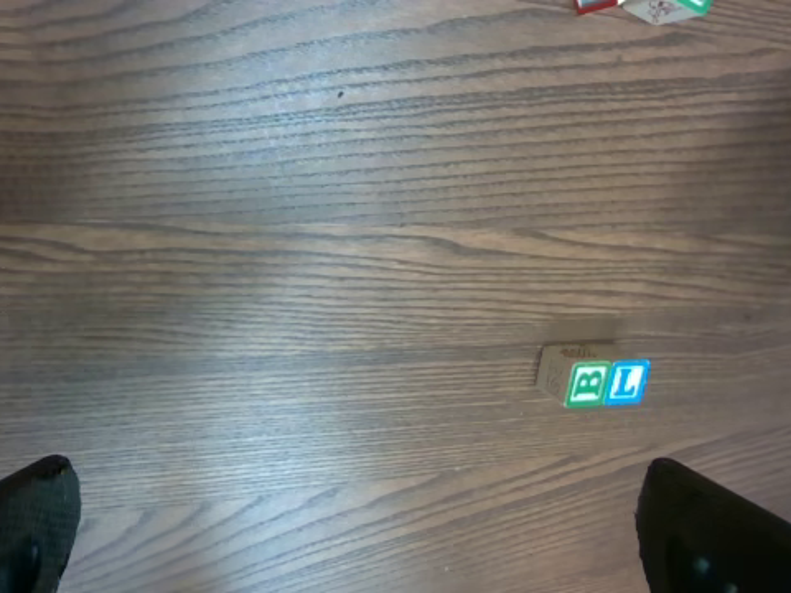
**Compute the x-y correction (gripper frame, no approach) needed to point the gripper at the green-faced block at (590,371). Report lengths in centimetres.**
To line the gripper up with the green-faced block at (590,371) in its own frame, it should move 14.8 centimetres to the right and 11.1 centimetres down.

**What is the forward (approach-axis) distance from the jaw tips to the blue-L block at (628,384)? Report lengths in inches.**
8.1 inches forward.

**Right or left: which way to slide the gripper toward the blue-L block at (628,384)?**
My answer: right.

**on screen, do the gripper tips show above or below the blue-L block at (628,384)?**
In the photo, the gripper tips are below the blue-L block at (628,384).

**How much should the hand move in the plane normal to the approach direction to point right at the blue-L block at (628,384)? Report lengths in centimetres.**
To line the gripper up with the blue-L block at (628,384) in its own frame, it should move 17.6 centimetres to the right and 12.4 centimetres down.

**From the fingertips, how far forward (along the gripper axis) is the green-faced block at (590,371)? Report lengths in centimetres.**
20.2 centimetres more.

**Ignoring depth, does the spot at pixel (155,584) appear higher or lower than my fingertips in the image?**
In the image, the spot at pixel (155,584) appears lower than the fingertips.

